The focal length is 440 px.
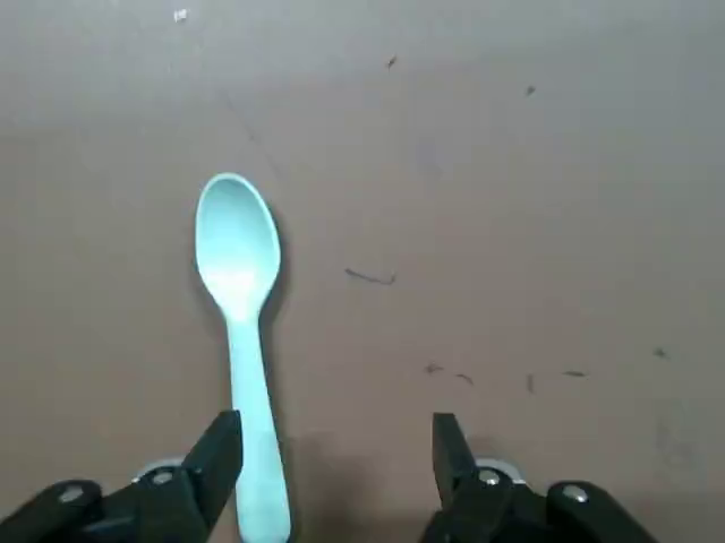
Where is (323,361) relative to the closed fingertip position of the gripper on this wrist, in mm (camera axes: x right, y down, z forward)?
(-9, -17, 29)

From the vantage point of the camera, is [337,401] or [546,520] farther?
[337,401]

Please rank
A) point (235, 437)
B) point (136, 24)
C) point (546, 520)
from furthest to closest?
1. point (136, 24)
2. point (235, 437)
3. point (546, 520)

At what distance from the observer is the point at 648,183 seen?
0.576 feet

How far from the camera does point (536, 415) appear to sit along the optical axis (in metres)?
0.18

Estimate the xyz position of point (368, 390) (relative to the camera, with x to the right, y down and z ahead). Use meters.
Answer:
(0.002, 0.050, 0.186)

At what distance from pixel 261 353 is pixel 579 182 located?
0.483 feet

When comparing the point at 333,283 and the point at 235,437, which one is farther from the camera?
the point at 333,283

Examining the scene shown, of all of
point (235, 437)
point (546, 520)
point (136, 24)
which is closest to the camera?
point (546, 520)

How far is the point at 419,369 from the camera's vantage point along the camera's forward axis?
185 millimetres

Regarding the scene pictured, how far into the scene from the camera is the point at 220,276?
175 mm

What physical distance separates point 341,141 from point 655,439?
182mm

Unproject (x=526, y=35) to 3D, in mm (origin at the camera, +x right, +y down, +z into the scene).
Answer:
(64, -94, 171)

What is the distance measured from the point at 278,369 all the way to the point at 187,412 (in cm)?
4.4

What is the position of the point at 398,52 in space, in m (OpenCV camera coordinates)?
(0.014, -0.088, 0.173)

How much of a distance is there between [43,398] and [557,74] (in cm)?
25.3

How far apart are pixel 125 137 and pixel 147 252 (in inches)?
1.88

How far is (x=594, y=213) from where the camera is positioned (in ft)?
0.58

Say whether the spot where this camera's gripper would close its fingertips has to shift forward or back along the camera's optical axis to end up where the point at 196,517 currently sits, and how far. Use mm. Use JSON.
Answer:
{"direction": "back", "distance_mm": 70}

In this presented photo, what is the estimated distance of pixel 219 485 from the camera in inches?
4.86

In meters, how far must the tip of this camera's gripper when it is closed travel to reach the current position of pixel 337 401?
0.03

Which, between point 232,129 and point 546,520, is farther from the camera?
point 232,129

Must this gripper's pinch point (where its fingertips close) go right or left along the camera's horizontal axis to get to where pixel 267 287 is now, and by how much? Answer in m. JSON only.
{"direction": "left", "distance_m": 0.030}

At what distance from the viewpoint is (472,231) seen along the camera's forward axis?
0.589 feet

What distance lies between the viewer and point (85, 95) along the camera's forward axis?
176 millimetres

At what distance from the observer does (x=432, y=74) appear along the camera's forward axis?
173 mm
